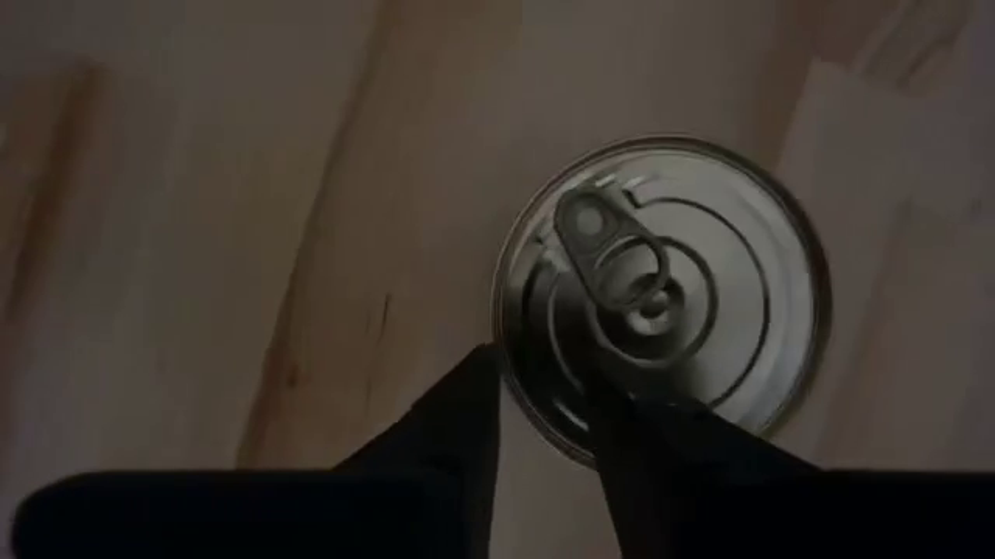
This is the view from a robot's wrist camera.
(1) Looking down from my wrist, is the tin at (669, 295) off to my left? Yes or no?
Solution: No
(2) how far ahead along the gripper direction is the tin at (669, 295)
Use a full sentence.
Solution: Measured along the approach axis, the fingertips are short of the tin at (669, 295) by 2.0 in.
